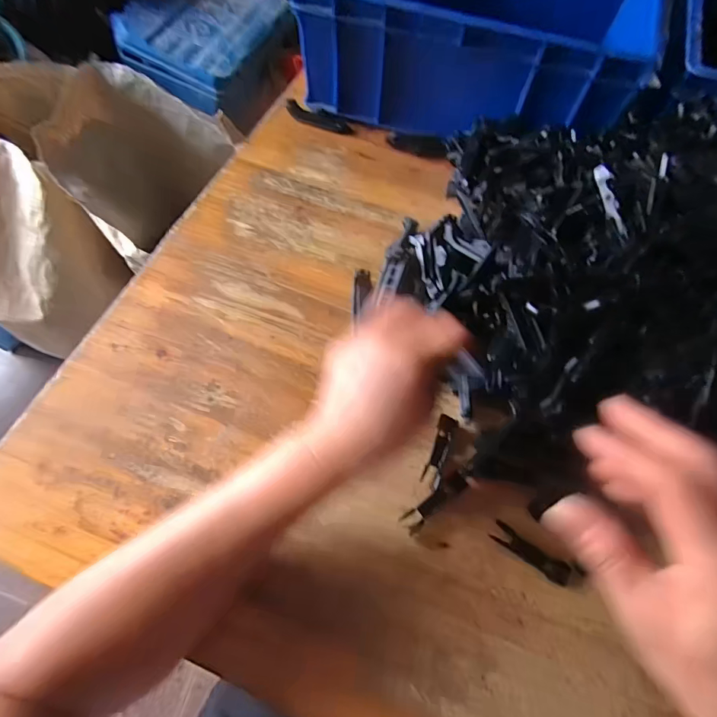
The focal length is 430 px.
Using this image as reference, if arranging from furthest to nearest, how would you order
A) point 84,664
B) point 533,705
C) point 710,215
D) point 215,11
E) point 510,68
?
point 215,11
point 510,68
point 710,215
point 533,705
point 84,664

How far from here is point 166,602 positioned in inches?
8.86

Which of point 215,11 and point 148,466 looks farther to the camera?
point 215,11

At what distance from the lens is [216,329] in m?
0.366

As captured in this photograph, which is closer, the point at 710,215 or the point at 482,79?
the point at 710,215

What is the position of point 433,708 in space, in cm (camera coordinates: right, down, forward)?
(4.4, 20.6, 25.2)

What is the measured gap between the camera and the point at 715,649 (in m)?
0.167

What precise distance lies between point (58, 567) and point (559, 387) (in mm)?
368

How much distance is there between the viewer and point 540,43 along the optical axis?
0.371 meters

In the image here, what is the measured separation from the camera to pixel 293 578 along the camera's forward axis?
281 mm

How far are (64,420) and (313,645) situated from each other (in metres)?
0.245

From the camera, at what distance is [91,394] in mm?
334

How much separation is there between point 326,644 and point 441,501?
0.384 feet

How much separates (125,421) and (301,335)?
150 millimetres

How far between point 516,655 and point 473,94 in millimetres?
473

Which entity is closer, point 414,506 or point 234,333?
point 414,506

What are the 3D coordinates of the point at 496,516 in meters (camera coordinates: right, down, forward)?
(0.099, 0.114, 0.307)

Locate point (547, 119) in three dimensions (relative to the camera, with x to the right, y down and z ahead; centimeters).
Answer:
(18.9, -23.9, 42.6)

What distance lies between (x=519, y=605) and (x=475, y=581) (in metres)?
0.031

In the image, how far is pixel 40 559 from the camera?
0.281 meters

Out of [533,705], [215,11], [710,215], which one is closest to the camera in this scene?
[533,705]

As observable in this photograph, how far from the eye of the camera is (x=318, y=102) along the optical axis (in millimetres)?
490

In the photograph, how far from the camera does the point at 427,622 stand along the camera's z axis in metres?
0.274
